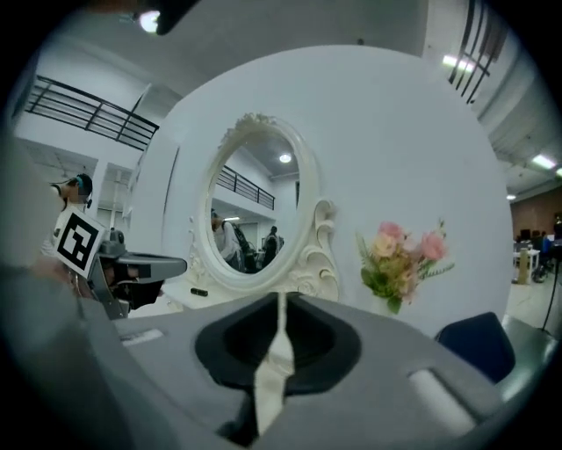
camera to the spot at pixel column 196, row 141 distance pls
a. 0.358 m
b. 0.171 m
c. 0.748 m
c

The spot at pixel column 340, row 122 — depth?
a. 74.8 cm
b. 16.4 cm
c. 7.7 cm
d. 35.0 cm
d

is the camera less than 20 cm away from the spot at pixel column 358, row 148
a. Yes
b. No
b

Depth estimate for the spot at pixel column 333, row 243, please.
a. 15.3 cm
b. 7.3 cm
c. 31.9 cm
c

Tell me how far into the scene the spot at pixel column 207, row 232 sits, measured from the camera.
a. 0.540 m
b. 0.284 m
a

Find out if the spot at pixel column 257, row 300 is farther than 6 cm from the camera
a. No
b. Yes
b

